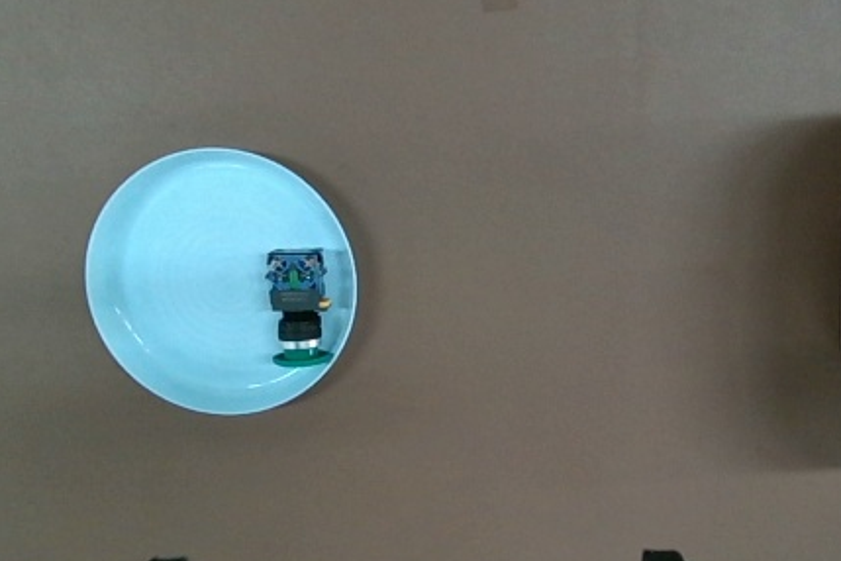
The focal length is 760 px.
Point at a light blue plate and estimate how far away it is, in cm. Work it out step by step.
Position in the image: (185, 232)
Edges: (222, 150), (222, 412)
Apparent size = 412 - 150 = 262 px
Actual size ≈ 18.3 cm
Depth = focal length × actual size / apparent size = 760 × 18.3 / 262 = 53.1 cm
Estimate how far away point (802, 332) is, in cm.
53.9
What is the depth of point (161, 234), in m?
0.526
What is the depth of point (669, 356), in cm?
54.3
